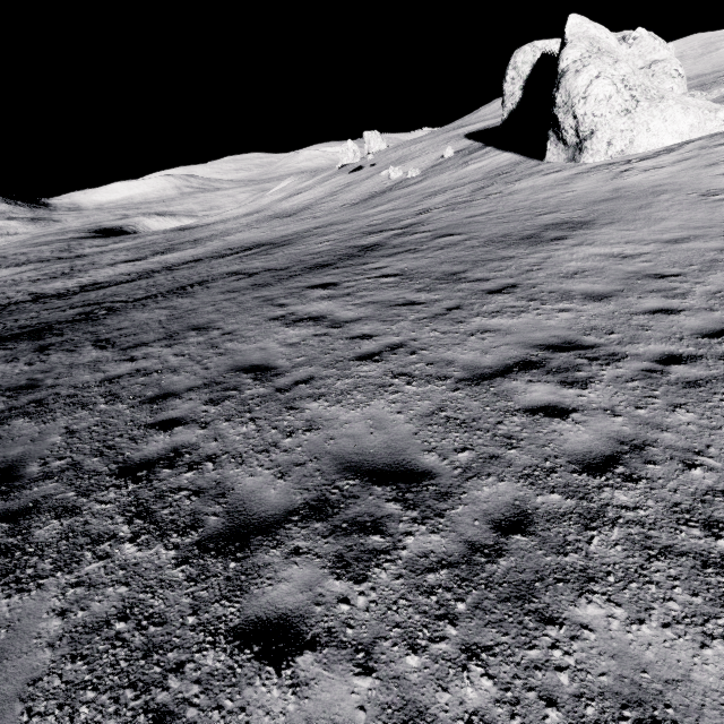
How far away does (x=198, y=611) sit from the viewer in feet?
10.3

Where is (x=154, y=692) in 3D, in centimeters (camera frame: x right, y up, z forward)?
(-152, -242, 264)

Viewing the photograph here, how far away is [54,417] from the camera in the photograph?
6738 millimetres

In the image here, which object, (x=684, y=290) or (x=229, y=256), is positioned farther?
(x=229, y=256)

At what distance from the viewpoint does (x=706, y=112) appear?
18141 millimetres

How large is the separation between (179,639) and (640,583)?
3749mm

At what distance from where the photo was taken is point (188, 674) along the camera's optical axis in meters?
2.72

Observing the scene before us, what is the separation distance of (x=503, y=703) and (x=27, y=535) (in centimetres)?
506

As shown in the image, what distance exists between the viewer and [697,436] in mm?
4184

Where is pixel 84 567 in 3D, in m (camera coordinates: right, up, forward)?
(-2.81, -2.08, 3.67)

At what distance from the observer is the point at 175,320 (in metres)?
11.8

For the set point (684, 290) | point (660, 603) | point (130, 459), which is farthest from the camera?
point (684, 290)

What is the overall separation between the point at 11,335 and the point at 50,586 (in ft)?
52.4

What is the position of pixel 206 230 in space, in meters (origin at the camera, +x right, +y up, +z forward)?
(-27.22, 23.06, 63.34)

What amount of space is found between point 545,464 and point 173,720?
395 cm

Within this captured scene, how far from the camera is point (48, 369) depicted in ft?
30.8

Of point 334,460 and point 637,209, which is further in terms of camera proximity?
point 637,209

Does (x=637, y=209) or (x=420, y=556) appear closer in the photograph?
(x=420, y=556)

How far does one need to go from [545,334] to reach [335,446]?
4598 millimetres

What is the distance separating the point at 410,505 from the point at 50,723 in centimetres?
317

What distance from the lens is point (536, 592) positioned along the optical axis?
9.56ft

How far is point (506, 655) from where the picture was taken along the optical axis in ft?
8.43

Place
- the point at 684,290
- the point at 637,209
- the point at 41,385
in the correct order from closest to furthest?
the point at 684,290 < the point at 41,385 < the point at 637,209
